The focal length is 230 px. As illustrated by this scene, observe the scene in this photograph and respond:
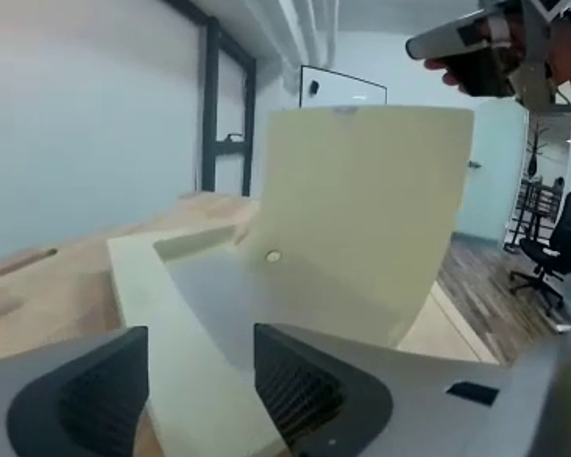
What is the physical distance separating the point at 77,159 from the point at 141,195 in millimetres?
397

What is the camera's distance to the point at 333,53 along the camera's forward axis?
2226mm

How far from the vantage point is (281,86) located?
202.9cm

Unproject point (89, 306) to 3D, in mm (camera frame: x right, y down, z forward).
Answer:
(-236, 106, 220)

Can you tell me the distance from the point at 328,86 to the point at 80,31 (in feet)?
6.97

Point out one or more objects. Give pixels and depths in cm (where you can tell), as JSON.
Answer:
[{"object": "flat cream box", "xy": [191, 359]}, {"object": "wooden table", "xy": [50, 281], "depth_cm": 22.9}]

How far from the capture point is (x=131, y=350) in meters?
0.07

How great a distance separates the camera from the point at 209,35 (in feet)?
3.74

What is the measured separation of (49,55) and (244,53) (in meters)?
1.64

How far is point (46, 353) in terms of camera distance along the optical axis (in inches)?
1.73

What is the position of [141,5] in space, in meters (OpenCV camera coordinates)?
(-0.549, -0.996, 0.635)

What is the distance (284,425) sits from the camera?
81mm

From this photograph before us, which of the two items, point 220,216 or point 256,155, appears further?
point 256,155

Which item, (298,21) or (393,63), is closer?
(298,21)

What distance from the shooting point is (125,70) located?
0.68 metres

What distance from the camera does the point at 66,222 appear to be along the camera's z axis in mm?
576

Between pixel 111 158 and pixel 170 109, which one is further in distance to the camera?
pixel 170 109

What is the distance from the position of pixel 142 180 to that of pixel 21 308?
917 millimetres
